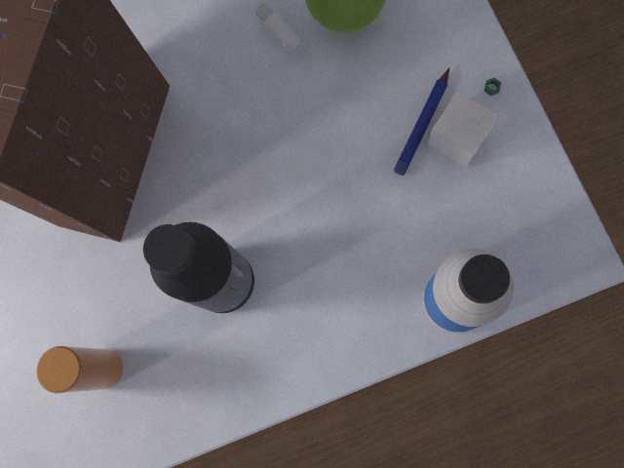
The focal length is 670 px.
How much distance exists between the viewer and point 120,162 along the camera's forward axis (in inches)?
21.99

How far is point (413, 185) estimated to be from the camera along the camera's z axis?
588 mm

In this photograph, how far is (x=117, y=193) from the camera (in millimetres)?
567

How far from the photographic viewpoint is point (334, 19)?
0.577m

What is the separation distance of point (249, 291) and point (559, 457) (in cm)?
110.9

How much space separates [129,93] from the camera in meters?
0.544

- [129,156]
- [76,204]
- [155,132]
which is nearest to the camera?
[76,204]

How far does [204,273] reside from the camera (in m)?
0.449

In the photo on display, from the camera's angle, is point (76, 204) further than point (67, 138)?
Yes

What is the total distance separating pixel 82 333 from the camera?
1.922 ft

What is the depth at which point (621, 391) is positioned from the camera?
4.699 ft

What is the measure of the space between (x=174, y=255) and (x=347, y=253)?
0.200 meters

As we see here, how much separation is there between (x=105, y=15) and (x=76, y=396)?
0.315 m

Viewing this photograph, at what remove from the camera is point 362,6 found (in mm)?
567

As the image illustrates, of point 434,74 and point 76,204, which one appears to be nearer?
point 76,204

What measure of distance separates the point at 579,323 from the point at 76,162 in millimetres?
1259

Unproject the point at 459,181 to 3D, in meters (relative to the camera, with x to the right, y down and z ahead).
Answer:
(0.128, -0.045, 0.585)

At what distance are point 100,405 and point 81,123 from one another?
24.3 cm

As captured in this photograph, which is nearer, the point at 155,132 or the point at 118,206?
the point at 118,206

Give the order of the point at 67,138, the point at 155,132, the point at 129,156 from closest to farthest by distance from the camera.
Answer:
the point at 67,138, the point at 129,156, the point at 155,132

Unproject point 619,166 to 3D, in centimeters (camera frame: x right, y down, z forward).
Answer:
(69.6, -15.3, 152.5)

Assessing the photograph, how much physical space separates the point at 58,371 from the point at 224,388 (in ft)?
0.451

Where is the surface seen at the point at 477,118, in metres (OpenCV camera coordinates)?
(0.136, -0.095, 0.555)
